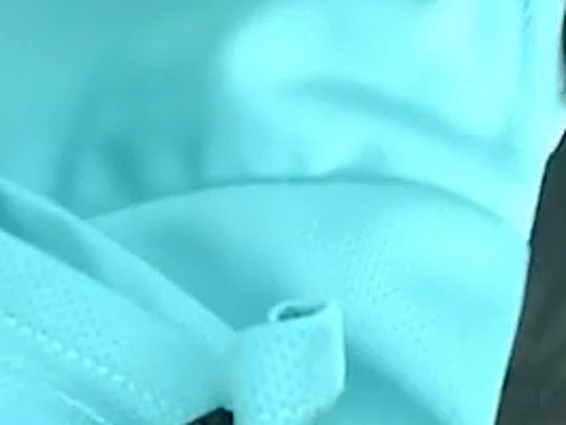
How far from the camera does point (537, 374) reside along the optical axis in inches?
8.72

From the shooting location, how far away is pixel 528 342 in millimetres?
220

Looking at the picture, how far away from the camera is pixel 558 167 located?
0.704 feet

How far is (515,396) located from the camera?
0.222 m

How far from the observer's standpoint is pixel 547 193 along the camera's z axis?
0.215 metres

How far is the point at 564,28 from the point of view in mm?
211
